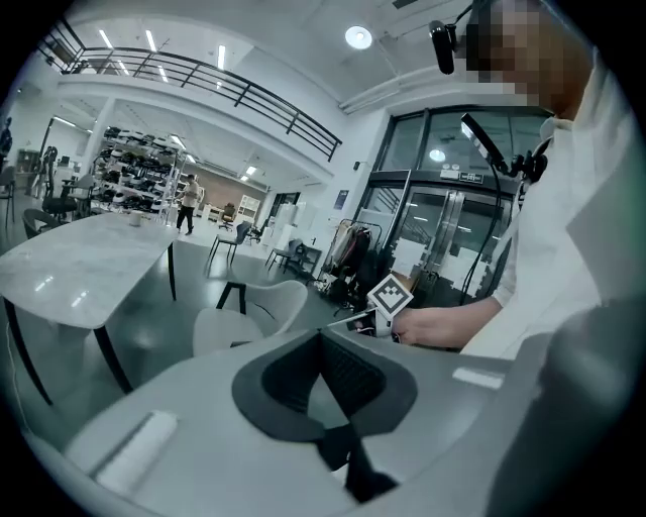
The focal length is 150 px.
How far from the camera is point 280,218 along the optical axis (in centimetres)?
434.7

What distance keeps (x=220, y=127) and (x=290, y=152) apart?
1482mm

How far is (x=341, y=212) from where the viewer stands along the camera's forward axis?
3.047m

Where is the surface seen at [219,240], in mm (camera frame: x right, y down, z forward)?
(-1618, -227, 2195)

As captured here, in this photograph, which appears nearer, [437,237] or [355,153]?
[437,237]

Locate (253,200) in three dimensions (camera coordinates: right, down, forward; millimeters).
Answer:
(-2256, -1864, 4807)

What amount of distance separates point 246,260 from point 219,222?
9.559 ft

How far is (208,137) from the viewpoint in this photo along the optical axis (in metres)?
2.635

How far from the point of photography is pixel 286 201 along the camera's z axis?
15.902ft

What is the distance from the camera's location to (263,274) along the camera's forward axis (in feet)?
9.057

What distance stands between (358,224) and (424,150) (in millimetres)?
1976

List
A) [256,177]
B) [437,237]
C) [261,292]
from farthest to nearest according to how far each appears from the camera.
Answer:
[256,177] → [437,237] → [261,292]

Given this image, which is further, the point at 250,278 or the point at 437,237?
the point at 250,278

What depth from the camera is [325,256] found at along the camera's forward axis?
3139 millimetres

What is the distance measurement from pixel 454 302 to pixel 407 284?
27.88 inches

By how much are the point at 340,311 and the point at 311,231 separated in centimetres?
207.6

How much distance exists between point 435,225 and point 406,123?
272.3 centimetres

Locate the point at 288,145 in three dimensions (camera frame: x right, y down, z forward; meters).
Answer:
(-0.658, -2.265, 2.734)

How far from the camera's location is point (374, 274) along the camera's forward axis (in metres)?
2.027

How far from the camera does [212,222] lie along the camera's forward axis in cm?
470.0

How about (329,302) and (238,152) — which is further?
(238,152)

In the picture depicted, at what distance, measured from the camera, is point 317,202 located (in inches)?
151.91

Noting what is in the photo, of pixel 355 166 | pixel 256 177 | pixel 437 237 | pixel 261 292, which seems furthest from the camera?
pixel 256 177
